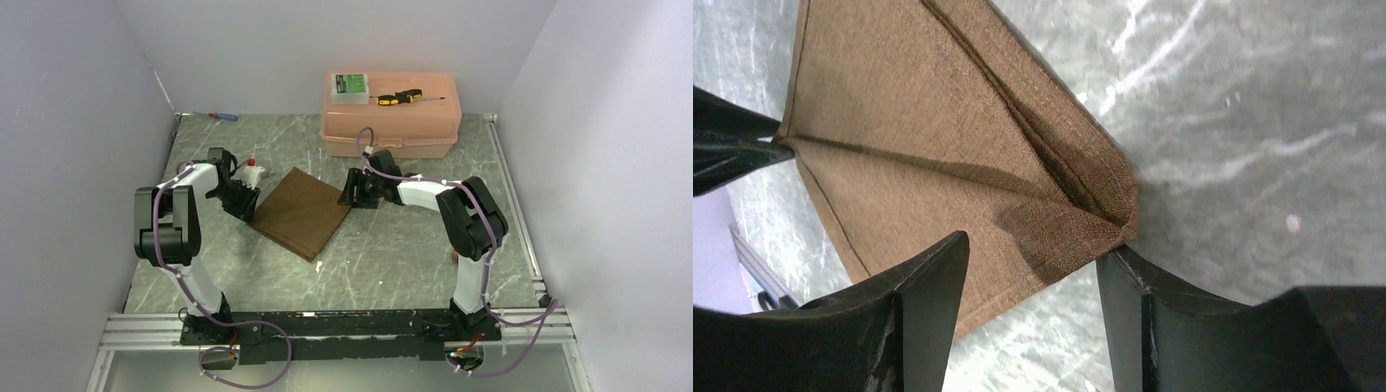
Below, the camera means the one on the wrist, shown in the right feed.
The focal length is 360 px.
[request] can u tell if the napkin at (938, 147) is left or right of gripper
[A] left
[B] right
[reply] [A] left
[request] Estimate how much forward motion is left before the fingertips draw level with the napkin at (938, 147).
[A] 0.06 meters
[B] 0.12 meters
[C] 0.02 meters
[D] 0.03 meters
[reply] [A] 0.06 meters
